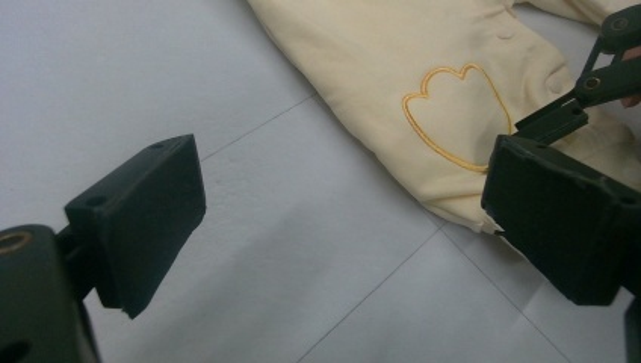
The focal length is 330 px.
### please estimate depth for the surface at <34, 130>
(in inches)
5.9 inches.

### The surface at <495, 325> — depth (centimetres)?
13.3 centimetres.

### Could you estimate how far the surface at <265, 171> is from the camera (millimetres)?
154 millimetres.

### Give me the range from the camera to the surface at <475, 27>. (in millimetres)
190 millimetres.

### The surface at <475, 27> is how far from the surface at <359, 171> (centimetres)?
11.5 centimetres.

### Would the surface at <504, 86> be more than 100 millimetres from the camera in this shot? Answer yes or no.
Yes.

